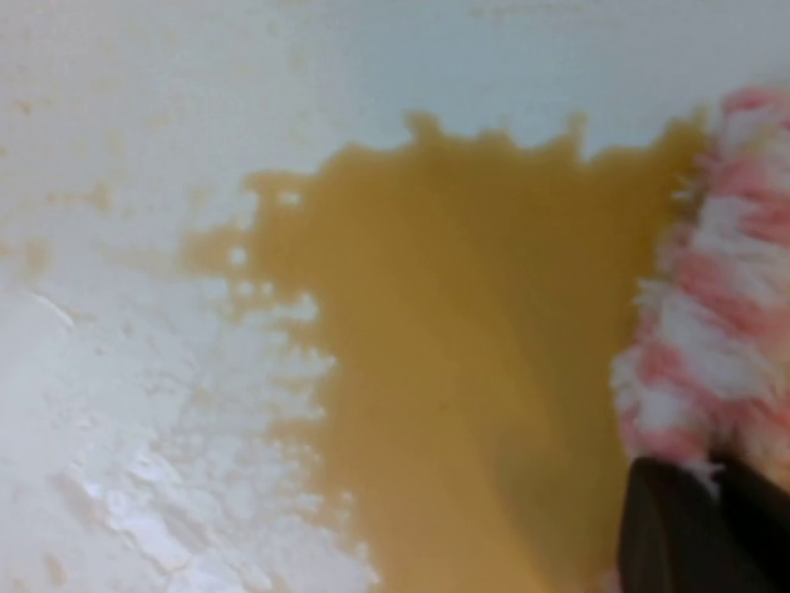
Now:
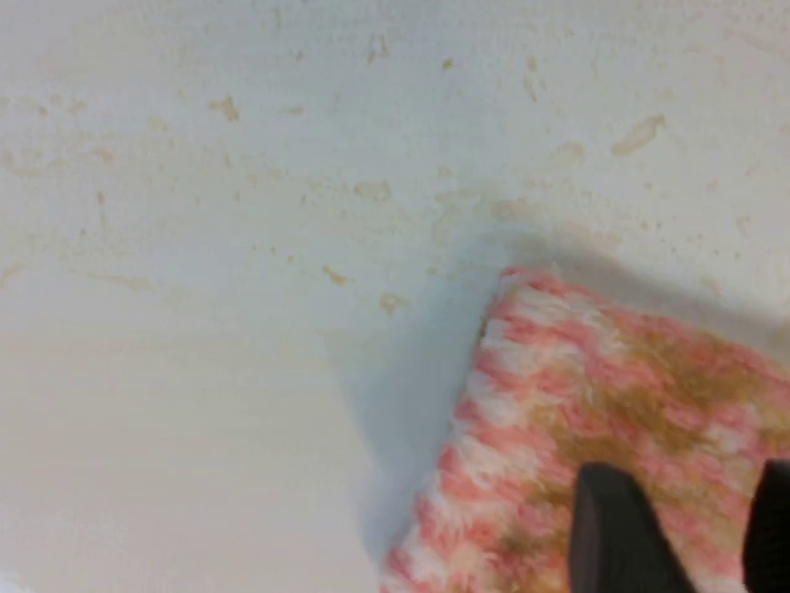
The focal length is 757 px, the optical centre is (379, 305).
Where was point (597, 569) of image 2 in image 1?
on the gripper
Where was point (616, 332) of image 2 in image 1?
out of view
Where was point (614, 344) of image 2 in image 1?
out of view
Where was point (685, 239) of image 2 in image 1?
out of view
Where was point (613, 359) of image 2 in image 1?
out of view
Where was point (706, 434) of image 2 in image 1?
out of view
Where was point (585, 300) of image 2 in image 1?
out of view
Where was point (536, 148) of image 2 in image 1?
out of view
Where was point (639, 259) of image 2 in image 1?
out of view
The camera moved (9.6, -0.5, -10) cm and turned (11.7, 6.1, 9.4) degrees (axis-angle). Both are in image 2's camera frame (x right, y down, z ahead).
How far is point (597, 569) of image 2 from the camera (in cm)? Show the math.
Same point in image 1: it moves with the camera, so can't triangulate
Estimated depth ~ 8.2 cm
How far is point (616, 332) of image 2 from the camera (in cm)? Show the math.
Same point in image 1: out of view, so can't triangulate
Estimated depth ~ 22.6 cm
